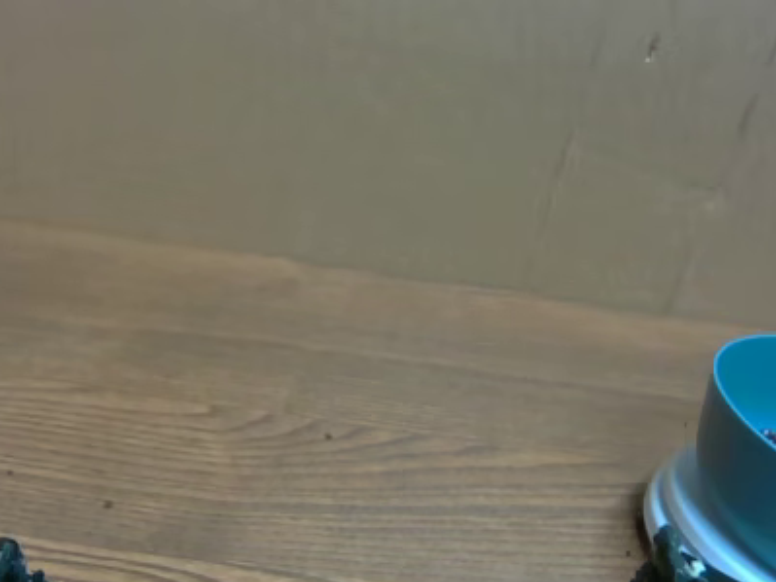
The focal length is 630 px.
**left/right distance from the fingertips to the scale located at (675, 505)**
right by 17.0 centimeters

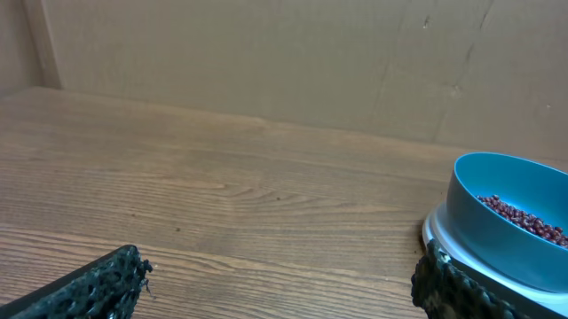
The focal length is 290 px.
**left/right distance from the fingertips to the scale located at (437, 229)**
right by 16.9 centimeters

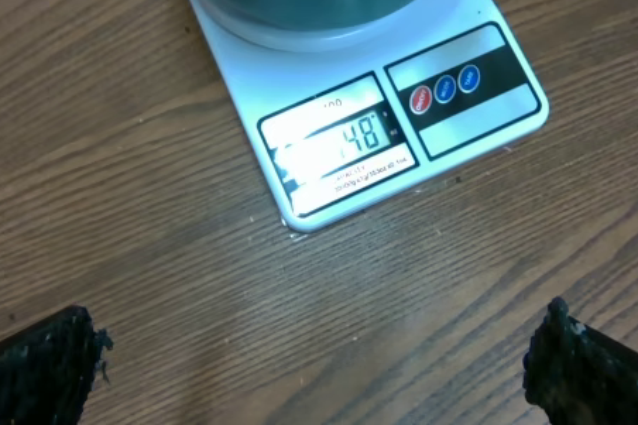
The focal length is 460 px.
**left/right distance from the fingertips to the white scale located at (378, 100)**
right by 3.0 centimeters

